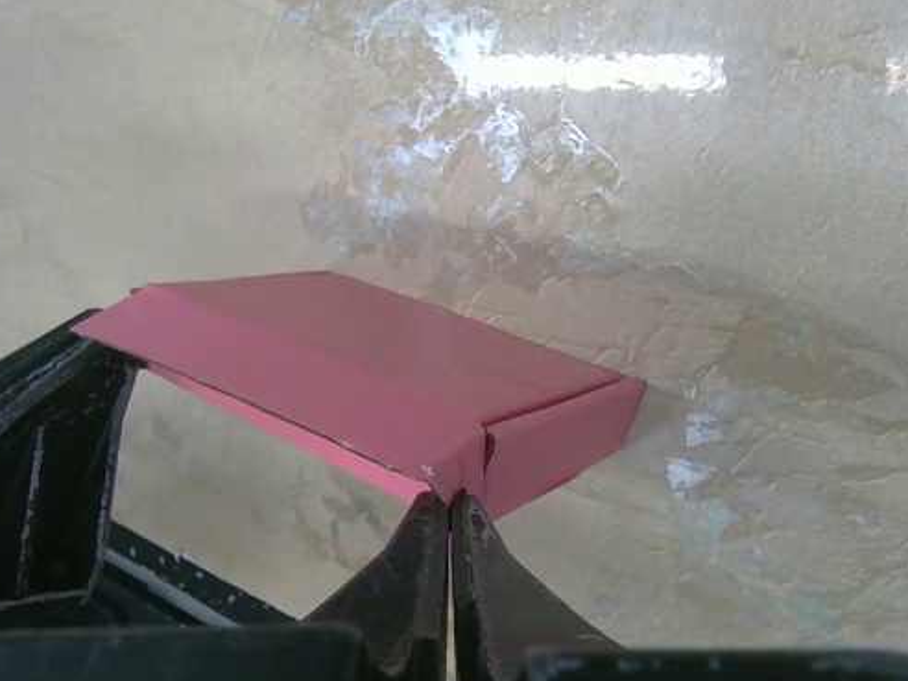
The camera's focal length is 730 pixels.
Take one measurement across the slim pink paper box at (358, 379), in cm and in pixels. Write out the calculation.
Real size ~ 13.8 cm
Opposite edges: (130, 297), (590, 464)
Size in the image = sqrt((590 - 130)**2 + (464 - 297)**2) = 489 px
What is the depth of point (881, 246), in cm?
17.1
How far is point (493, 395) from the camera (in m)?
0.168
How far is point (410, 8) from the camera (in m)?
0.226
